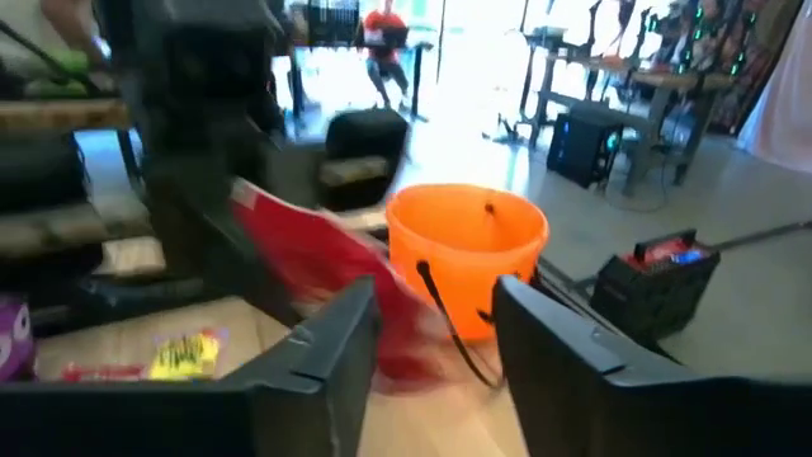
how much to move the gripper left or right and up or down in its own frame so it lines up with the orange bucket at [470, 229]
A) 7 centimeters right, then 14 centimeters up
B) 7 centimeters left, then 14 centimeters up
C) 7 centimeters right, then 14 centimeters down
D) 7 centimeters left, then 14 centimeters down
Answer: C)
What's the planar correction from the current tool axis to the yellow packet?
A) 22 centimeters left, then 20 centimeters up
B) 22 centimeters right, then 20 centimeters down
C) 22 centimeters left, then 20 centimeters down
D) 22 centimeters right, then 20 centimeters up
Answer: C)
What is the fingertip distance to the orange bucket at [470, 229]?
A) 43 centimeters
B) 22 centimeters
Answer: A)
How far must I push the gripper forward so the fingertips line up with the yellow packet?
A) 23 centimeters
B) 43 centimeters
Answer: A)
